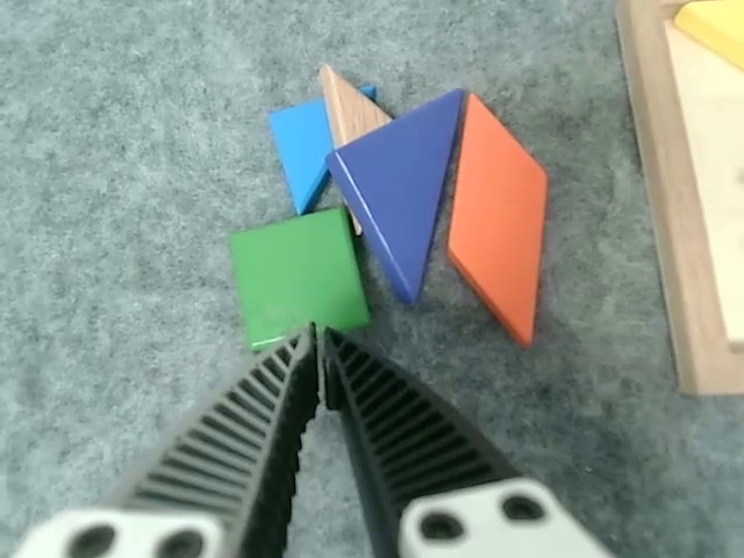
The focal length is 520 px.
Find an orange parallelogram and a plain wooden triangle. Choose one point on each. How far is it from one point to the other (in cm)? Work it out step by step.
Orange parallelogram: pixel (499, 214), depth ≈ 14.4 cm
Plain wooden triangle: pixel (349, 104), depth ≈ 14.8 cm
Offset across the image ≈ 5.2 cm
Depth offset = 14.8 - 14.4 = 0.4 cm
Straight-line distance = √(offset across the image² + depth offset²) = √(5.2² + 0.4²) = 5.2 cm
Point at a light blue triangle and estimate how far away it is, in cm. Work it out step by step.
Position in the image: (299, 147)
Edges: (294, 106), (319, 192)
Size in the image = √((319 - 294)² + (192 - 106)²) = 90 px
True size ≈ 2.8 cm
Depth = focal length × true size / size in the image = 520 × 2.8 / 90 = 16.2 cm
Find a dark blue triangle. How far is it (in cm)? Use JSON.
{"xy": [400, 186], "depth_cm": 14.3}
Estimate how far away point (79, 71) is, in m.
0.181
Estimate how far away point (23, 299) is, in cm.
16.6
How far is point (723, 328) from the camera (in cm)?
13.5
